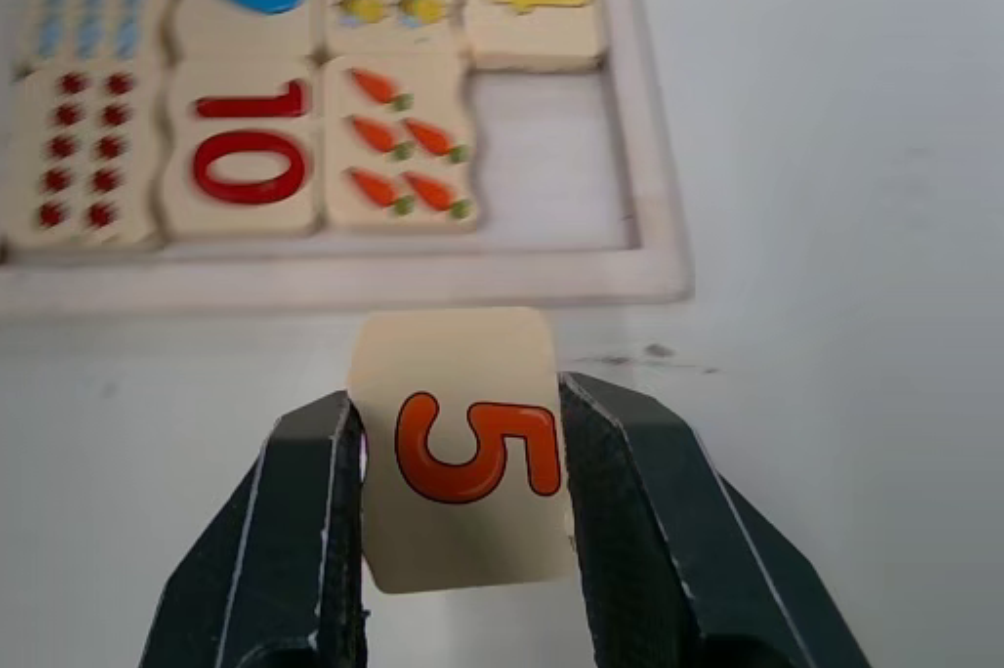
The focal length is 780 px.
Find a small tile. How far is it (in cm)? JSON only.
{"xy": [241, 172], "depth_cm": 13.8}
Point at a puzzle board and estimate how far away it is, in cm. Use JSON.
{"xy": [293, 108], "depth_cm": 14.2}
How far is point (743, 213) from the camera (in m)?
0.143
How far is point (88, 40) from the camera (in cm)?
14.7
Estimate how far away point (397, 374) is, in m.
0.100
